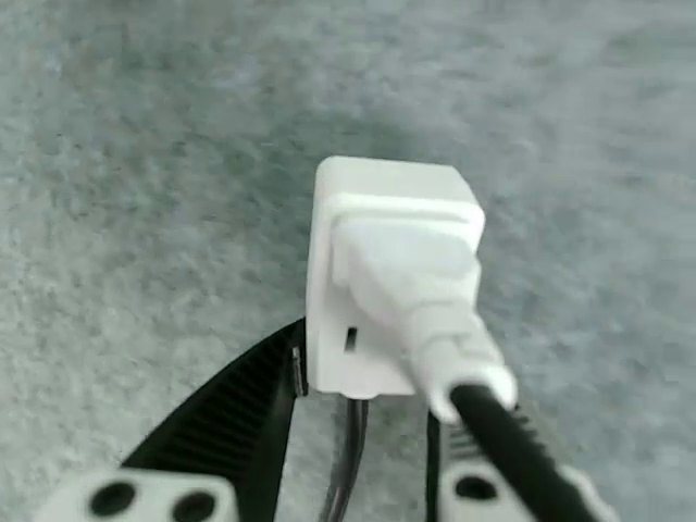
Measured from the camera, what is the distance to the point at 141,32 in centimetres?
16.0

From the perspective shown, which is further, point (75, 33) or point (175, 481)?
point (75, 33)

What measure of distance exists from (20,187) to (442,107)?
161mm

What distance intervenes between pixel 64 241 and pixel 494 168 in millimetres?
158

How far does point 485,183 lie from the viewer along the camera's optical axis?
0.454ft

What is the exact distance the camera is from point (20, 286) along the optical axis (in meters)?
0.199

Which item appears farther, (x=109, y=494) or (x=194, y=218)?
(x=194, y=218)

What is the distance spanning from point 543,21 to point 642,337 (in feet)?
0.288

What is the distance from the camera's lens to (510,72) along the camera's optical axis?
0.132 m

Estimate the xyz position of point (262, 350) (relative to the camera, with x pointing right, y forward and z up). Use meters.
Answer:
(-0.020, 0.117, -0.021)

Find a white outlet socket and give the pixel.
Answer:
(375,364)

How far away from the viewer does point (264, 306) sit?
16.6cm

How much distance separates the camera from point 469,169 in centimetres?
13.9

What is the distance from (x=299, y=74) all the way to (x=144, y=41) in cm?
5.5

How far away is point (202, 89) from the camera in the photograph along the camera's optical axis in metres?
0.157

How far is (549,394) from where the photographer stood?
0.144 metres

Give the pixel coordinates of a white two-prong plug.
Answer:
(409,261)

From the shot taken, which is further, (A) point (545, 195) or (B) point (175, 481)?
(A) point (545, 195)

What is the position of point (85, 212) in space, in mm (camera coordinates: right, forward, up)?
(-97, 182, 19)
